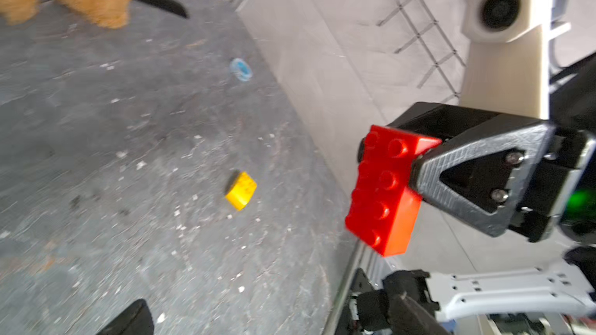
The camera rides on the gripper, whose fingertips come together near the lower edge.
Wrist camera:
The axial distance from the jaws to the wider red studded brick near (384, 210) is 4.6 centimetres.
Relative to my fingers, the wider red studded brick near (384, 210) is on my right.
In the wrist camera image, the vertical offset of the wider red studded brick near (384, 210) from the gripper's pointing line is 1.1 centimetres up.
